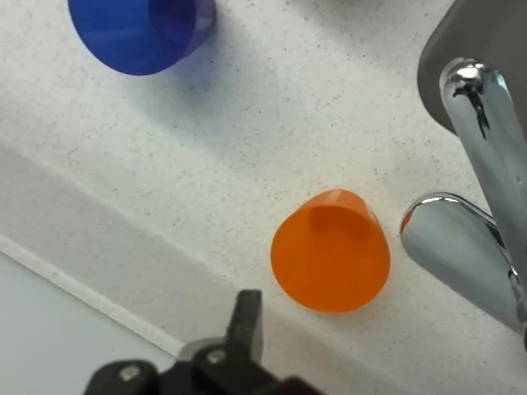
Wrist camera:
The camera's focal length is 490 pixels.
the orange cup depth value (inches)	15
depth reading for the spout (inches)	9
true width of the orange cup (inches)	3
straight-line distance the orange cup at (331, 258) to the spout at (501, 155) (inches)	7
